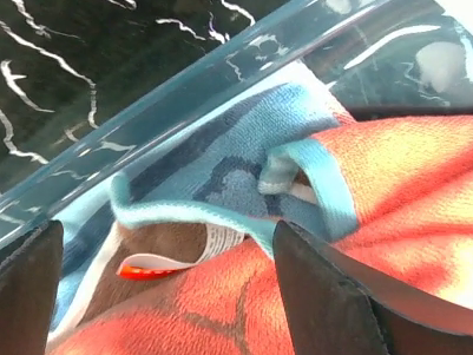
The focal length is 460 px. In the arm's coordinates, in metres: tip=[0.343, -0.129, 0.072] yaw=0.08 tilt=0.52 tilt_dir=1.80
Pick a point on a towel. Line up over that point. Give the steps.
Towel: at (433, 202)
Going straight down, the gripper lands at: (173, 200)
Gap right in the picture ~ 0.094 m
Gap up in the picture ~ 0.001 m
Picture right, in the arm's axes = (cos(yaw), sin(yaw)) = (cos(0.08), sin(0.08)) = (0.997, 0.080)
Picture up, in the arm's axes = (-sin(yaw), cos(yaw)) = (-0.080, 0.997)
Move = gap right * picture right + gap up * picture up = 0.094 * (0.997, 0.080) + 0.001 * (-0.080, 0.997) = (0.094, 0.009) m
Goal = tip + move = (0.343, -0.129) + (0.094, 0.009) = (0.437, -0.120) m
Length of the move = sqrt(0.094**2 + 0.009**2) = 0.094 m
Lined up before the move (within 0.02 m)? 0.094 >= 0.02, so no
